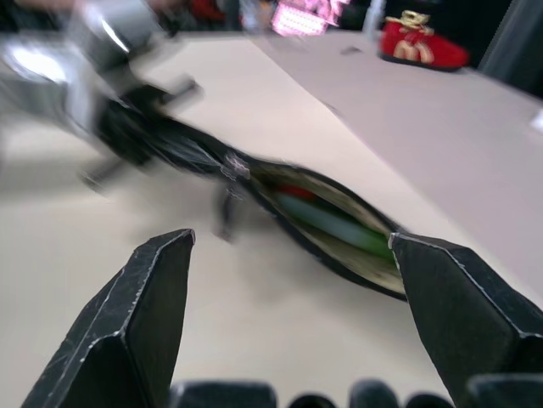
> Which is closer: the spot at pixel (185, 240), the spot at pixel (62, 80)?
spot at pixel (185, 240)
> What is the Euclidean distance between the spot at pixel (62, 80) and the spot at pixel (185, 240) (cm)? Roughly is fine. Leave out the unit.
20
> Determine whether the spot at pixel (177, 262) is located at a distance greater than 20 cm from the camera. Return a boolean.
False
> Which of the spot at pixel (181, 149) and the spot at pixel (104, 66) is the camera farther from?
spot at pixel (181, 149)
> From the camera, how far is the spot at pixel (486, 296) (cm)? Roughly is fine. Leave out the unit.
6
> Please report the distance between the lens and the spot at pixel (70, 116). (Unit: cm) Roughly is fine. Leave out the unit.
24
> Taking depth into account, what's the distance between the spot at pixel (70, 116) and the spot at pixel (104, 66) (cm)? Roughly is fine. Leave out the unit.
5
